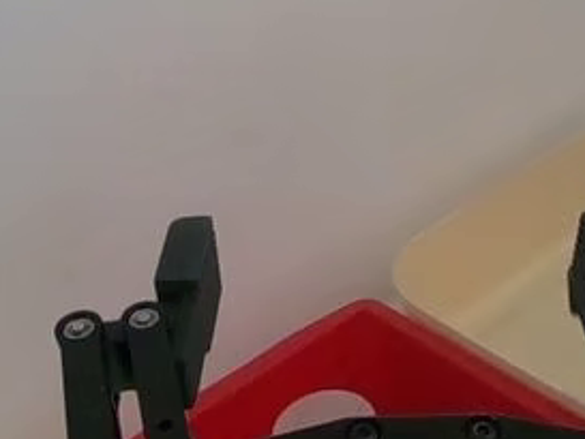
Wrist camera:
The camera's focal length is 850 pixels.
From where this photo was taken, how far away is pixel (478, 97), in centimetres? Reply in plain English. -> From the viewpoint of this photo, pixel (478, 97) is 62.6 cm away.
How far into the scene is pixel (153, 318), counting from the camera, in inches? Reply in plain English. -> Pixel (153, 318) sits 6.1 in from the camera.
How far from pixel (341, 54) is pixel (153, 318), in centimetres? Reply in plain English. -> The estimated distance from pixel (341, 54) to pixel (153, 318) is 41.4 cm.
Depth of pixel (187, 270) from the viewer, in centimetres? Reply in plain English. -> From the viewpoint of this photo, pixel (187, 270) is 16.3 cm away.
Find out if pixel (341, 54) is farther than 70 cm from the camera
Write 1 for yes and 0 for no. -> 0
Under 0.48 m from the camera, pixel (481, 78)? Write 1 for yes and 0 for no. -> 0
